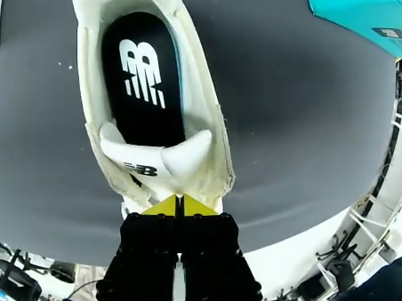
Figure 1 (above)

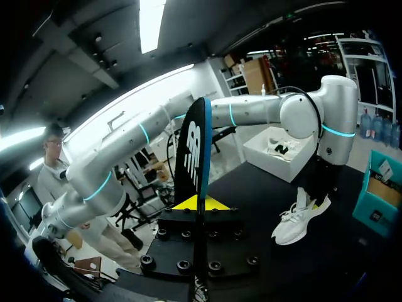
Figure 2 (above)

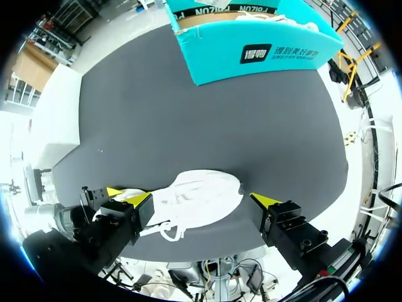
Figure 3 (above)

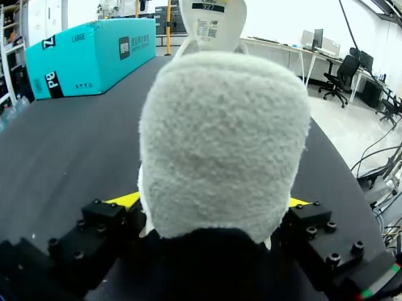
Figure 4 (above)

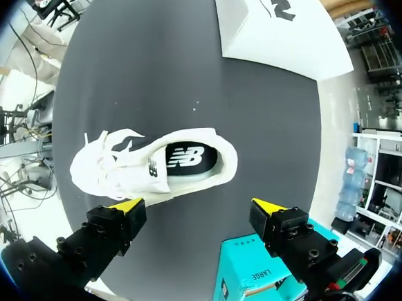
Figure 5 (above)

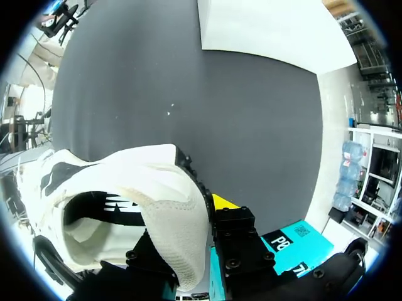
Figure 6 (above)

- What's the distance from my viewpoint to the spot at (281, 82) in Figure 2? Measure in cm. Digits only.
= 276.0
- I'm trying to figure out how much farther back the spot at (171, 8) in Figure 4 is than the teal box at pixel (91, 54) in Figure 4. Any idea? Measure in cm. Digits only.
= 163.2
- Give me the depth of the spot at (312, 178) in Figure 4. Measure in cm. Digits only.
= 15.4
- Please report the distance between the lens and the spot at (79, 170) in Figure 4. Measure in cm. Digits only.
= 15.2
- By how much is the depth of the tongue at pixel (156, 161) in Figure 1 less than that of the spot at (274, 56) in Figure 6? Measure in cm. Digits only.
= 10.5
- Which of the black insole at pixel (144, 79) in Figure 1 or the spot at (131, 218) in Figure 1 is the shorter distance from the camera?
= spot at (131, 218) in Figure 1
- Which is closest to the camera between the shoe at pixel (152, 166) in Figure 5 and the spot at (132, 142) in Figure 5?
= shoe at pixel (152, 166) in Figure 5
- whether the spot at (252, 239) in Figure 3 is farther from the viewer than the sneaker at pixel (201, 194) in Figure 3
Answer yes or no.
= yes
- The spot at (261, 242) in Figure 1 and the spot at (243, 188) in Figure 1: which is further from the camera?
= spot at (261, 242) in Figure 1
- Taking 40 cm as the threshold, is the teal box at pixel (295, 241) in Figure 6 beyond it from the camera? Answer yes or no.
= no
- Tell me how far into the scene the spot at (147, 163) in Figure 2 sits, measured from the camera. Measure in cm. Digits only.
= 421.3
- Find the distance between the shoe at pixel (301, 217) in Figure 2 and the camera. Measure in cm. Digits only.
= 28.2
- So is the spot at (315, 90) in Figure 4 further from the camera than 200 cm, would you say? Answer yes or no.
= yes
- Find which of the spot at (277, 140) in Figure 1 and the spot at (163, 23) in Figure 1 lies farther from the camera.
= spot at (277, 140) in Figure 1
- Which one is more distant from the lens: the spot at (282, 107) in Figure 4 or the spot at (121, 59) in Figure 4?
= spot at (121, 59) in Figure 4
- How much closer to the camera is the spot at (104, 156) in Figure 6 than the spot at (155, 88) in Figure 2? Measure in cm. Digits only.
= 409.9
